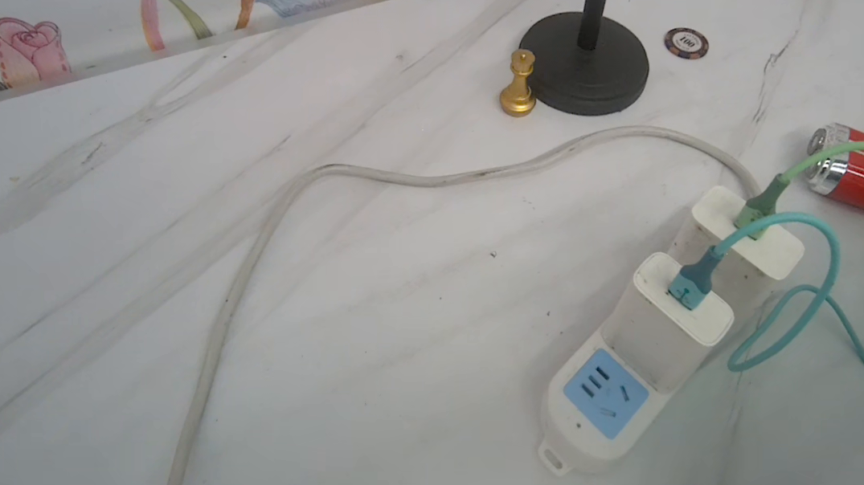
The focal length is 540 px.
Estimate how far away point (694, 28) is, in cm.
51.3
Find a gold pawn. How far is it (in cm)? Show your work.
Position in the image: (518, 101)
Edge pixels: (515, 51), (518, 116)
Apparent span = sqrt((518 - 515)**2 + (116 - 51)**2) = 65 px
True span ~ 4.8 cm
Distance from the camera = focal length * true span / apparent span = 540 * 4.8 / 65 = 39.9 cm
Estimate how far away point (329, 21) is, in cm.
47.9
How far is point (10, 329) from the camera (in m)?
0.310
